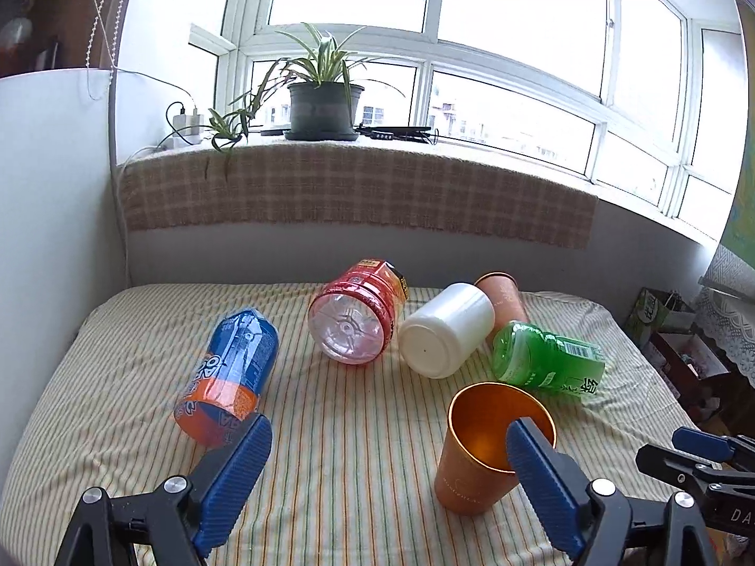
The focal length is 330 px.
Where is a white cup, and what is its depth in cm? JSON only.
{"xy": [447, 329], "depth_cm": 28.9}
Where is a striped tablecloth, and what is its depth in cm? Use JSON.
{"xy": [352, 472], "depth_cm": 23.3}
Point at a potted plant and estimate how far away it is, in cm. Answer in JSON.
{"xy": [323, 97], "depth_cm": 45.8}
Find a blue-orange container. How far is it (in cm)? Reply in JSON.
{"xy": [228, 374], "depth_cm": 22.5}
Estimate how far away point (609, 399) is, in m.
0.31
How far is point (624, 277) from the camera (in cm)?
64.9
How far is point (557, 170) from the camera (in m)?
1.19
